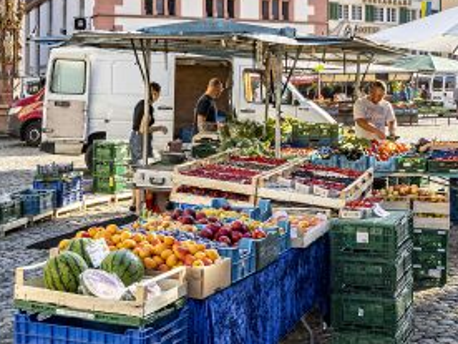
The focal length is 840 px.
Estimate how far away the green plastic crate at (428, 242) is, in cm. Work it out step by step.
Edge pixels: (412, 239), (448, 241)
Actual size ≈ 34.9 cm
Size in the image = √((448 − 412)² + (241 − 239)²) = 36 px
Depth = focal length × actual size ÷ size in the image = 840 × 34.9 ÷ 36 = 814.3 cm
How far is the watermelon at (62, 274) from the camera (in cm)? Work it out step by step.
Edge pixels: (43, 268), (88, 268)
Actual size ≈ 24.6 cm
Size in the image = 88 − 43 = 45 px
Depth = focal length × actual size ÷ size in the image = 840 × 24.6 ÷ 45 = 459.2 cm
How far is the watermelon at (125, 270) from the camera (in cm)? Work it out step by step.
Edge pixels: (107, 254), (142, 278)
Actual size ≈ 24.8 cm
Size in the image = √((142 − 107)² + (278 − 254)²) = 42 px
Depth = focal length × actual size ÷ size in the image = 840 × 24.8 ÷ 42 = 496.0 cm
